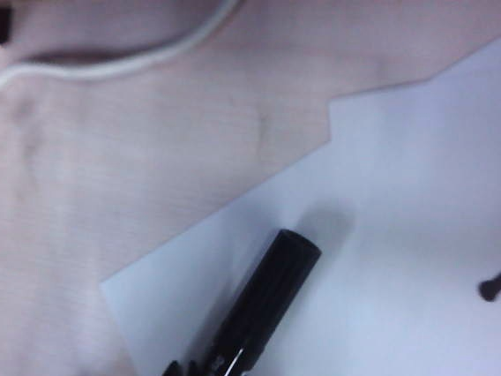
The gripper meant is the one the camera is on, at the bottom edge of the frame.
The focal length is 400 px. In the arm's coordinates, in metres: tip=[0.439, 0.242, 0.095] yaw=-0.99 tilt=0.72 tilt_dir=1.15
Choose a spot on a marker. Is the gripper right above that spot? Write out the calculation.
Marker: at (265, 305)
Going straight down, the gripper lands at: (246, 331)
Offset right in the picture: about 0.007 m
Offset up in the picture: about 0.009 m
Picture right, in the arm's axes = (cos(yaw), sin(yaw)) = (cos(-0.99), sin(-0.99)) = (0.549, -0.836)
Picture up, in the arm's axes = (-sin(yaw), cos(yaw)) = (0.836, 0.549)
Move = offset right * picture right + offset up * picture up = 0.007 * (0.549, -0.836) + 0.009 * (0.836, 0.549) = (0.011, -0.001) m
Target = tip + move = (0.439, 0.242) + (0.011, -0.001) = (0.450, 0.241) m
Length of the move = sqrt(0.011^2 + (-0.001)^2) = 0.011 m
Lined up (within 0.02 m)? 0.011 < 0.02, so yes
